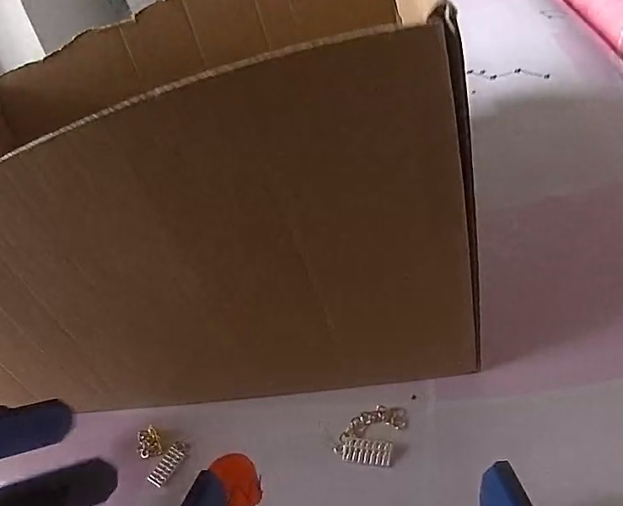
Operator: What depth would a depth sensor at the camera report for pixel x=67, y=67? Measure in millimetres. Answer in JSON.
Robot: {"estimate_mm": 318}
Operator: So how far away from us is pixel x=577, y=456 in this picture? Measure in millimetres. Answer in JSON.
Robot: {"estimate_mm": 126}
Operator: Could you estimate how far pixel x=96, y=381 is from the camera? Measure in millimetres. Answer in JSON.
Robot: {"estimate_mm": 177}
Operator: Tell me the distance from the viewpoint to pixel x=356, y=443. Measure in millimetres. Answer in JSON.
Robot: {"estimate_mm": 153}
